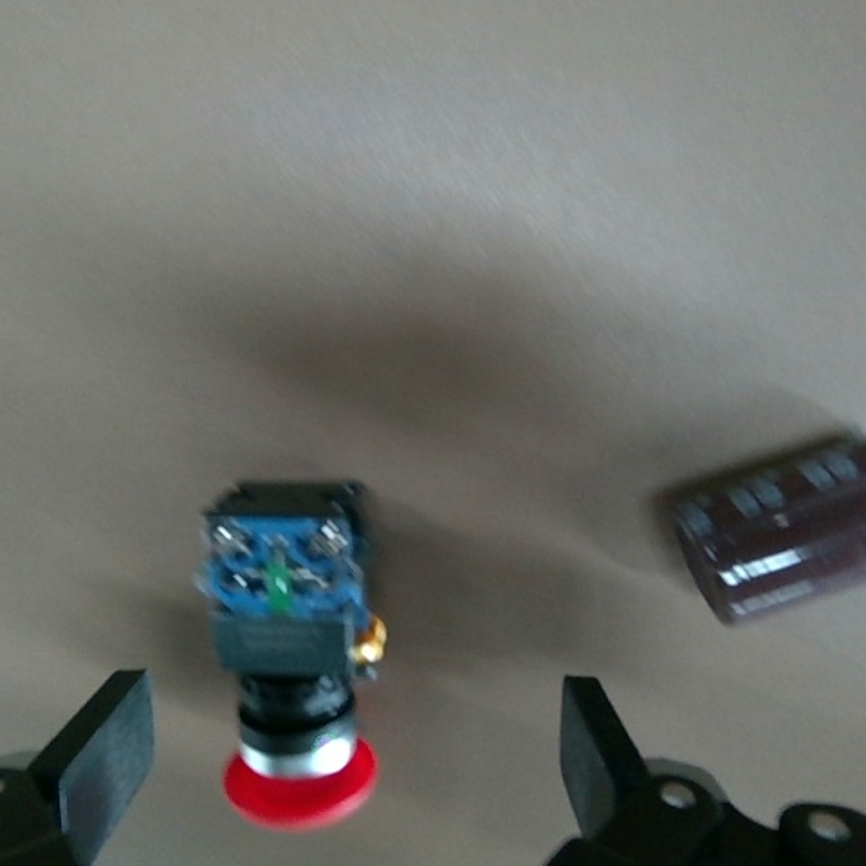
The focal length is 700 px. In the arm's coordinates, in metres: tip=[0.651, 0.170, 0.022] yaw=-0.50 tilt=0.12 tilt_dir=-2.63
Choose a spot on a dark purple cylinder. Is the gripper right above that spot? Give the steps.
Dark purple cylinder: pixel (850, 509)
Going straight down, the gripper lands at: (364, 679)
Offset right in the image ≈ 0.108 m
Offset up in the image ≈ 0.045 m
Image right, in the arm's axes = (cos(yaw), sin(yaw)) = (cos(-0.50), sin(-0.50)) = (0.878, -0.479)
Image up, in the arm's axes = (-sin(yaw), cos(yaw)) = (0.479, 0.878)
Move = offset right × image right + offset up × image up = 0.108 × (0.878, -0.479) + 0.045 × (0.479, 0.878) = (0.116, -0.012) m
Goal = tip + move = (0.651, 0.170) + (0.116, -0.012) = (0.767, 0.158) m
Length of the move = √(0.116² + (-0.012)²) = 0.117 m
Lined up (within 0.02 m)? 0.117 ≥ 0.02, so no
